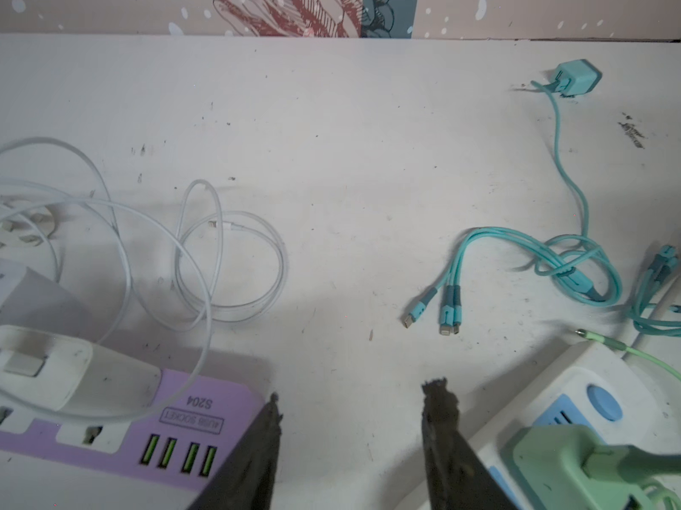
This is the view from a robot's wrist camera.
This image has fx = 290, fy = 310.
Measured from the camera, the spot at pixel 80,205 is 0.259 m away.
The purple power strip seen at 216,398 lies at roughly 0.167 m from the camera.
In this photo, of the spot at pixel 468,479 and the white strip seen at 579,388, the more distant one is the white strip seen at 579,388.
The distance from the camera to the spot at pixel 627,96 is 0.398 m.
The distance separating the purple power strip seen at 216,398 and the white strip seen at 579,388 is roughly 0.224 m.
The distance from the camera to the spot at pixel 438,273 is 0.247 m.
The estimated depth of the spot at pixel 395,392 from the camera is 0.201 m.
